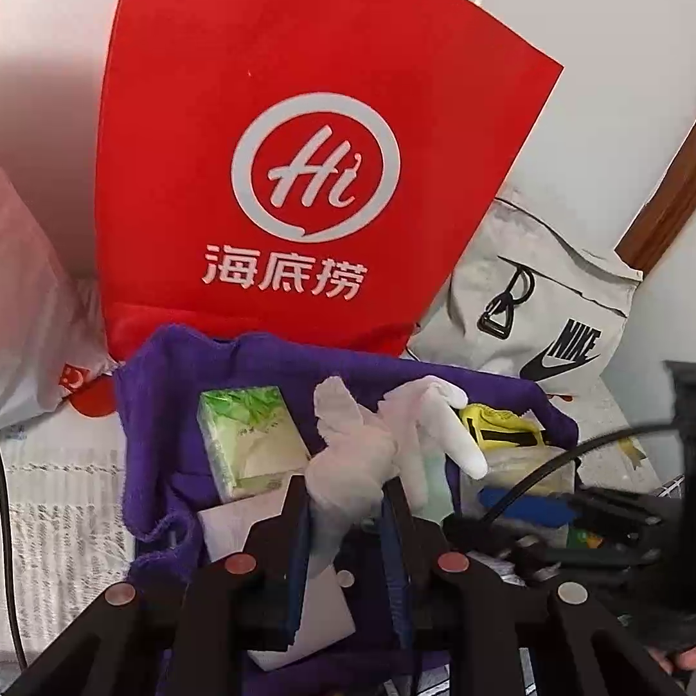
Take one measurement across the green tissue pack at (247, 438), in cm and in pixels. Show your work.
Real span ≈ 5.3 cm
Edge pixels: (206, 450), (295, 426)
Span in the image = √((295 - 206)² + (450 - 426)²) = 92 px
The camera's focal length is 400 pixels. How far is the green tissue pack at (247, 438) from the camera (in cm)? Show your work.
Distance from the camera = focal length · real span / span in the image = 400 · 5.3 / 92 = 23.0 cm
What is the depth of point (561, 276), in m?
0.313
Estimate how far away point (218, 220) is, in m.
0.186
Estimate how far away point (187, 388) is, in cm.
23.3
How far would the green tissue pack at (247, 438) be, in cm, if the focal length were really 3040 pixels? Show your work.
Distance from the camera = focal length · real span / span in the image = 3040 · 5.3 / 92 = 175.1 cm
